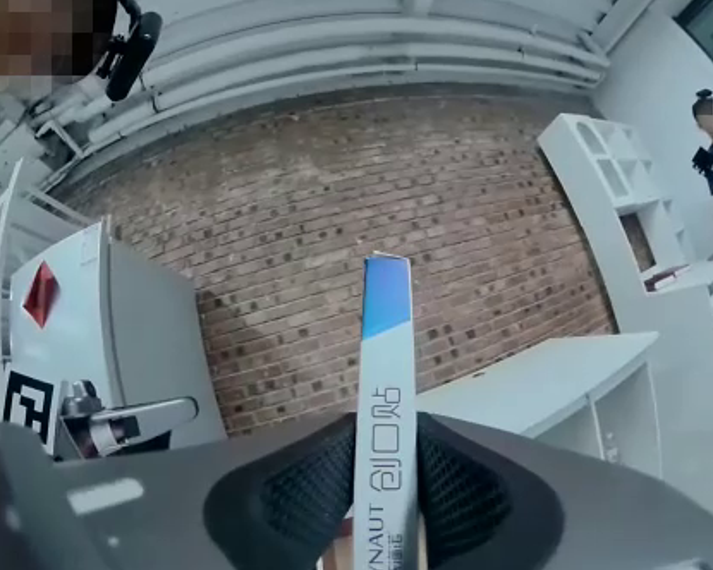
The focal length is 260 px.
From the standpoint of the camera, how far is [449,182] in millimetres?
1310

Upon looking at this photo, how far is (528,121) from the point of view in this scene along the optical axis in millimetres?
1466

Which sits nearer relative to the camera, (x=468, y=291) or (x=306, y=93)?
(x=468, y=291)

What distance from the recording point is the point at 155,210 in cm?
125.3

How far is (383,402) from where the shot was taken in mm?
96

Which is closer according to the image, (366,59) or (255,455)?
(255,455)

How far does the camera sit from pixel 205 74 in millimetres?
1102

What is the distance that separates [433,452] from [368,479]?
27 mm

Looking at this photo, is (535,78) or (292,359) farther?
(535,78)

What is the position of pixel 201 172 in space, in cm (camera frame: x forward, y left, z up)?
(130.3, 87.2, 61.9)

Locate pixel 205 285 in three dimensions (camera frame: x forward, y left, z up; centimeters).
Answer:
(116.8, 71.9, -0.3)

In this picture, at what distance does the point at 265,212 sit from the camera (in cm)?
125.1

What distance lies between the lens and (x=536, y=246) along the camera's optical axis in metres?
1.24

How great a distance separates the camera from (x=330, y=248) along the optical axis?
47.81 inches

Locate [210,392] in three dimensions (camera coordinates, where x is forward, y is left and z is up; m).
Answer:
(0.975, 0.610, -0.436)

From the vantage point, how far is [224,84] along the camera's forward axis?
1163mm

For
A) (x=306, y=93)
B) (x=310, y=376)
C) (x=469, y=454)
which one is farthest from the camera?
(x=306, y=93)

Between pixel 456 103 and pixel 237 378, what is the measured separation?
2054 mm

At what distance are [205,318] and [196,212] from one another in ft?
1.83

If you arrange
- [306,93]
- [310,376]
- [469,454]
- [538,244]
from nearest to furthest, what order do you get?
[469,454] < [310,376] < [538,244] < [306,93]

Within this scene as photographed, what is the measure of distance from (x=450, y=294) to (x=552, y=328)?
0.62 m

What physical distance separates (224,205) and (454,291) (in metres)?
1.23

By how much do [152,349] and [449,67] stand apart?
84.50 inches
